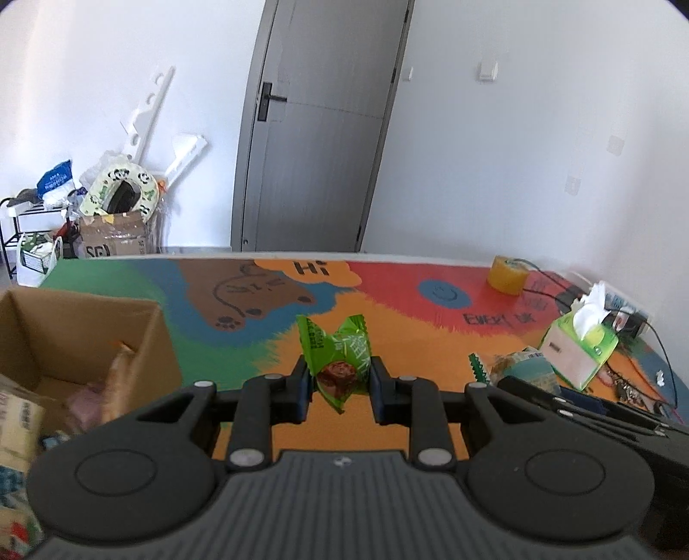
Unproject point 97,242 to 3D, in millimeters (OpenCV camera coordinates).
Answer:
(-1249, -234, 1277)

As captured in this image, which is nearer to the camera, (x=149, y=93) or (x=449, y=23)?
(x=449, y=23)

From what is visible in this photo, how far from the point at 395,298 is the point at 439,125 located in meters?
1.229

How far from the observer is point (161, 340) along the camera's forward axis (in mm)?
187

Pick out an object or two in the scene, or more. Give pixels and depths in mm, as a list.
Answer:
- cartoon bear table mat [387, 318]: 419 mm
- gray door [310, 129]: 1687 mm

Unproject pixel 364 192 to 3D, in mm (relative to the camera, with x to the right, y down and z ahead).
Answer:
(144, -618, 2006)

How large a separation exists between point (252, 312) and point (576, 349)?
0.423 m

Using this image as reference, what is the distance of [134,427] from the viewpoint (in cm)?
6.1

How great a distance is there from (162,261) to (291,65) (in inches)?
61.30

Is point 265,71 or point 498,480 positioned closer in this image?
point 498,480

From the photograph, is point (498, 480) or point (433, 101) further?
point (433, 101)

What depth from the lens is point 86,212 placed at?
46.14 inches

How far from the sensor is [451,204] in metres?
1.304

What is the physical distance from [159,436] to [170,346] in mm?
168

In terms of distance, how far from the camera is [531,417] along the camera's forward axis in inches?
2.95

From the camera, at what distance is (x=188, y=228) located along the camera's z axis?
5.732ft

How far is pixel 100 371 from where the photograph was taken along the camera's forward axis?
204 mm

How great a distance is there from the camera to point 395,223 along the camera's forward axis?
5.770 feet
